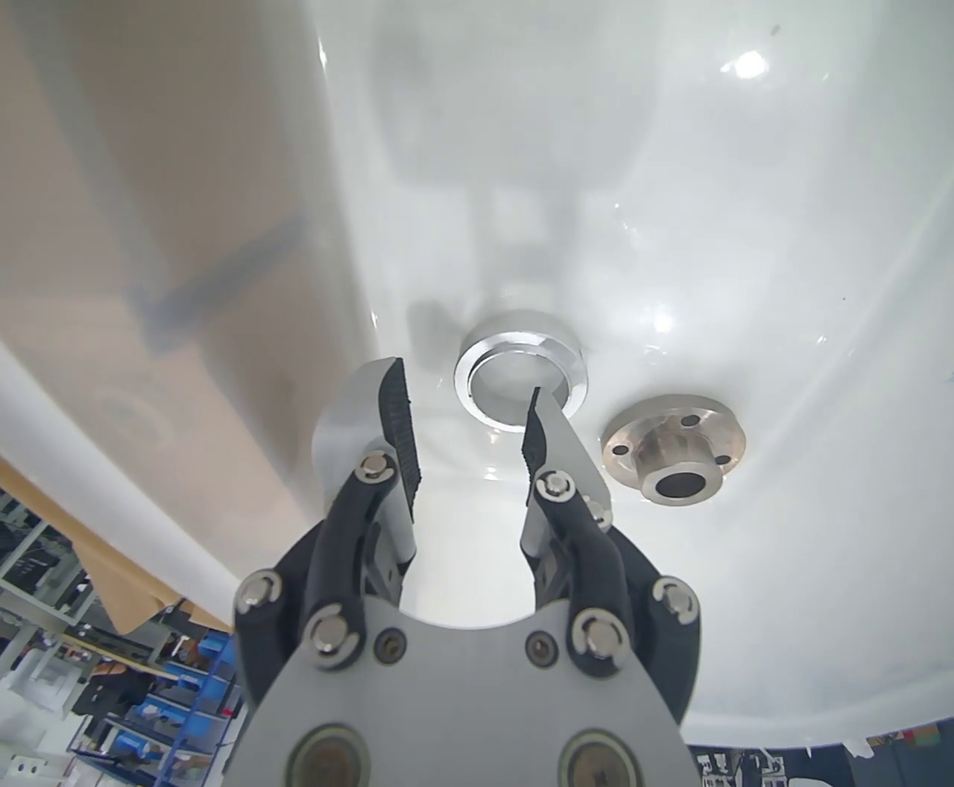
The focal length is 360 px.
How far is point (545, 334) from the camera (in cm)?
12.2
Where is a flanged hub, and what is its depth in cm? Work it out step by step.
Position in the image: (674, 448)
Edges: (642, 495), (701, 397)
Size in the image = sqrt((701 - 642)^2 + (495 - 397)^2) = 114 px
True size ≈ 4.5 cm
Distance = focal length * true size / size in the image = 360 * 4.5 / 114 = 14.2 cm
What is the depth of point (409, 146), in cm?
9.6
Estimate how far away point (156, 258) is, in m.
0.060
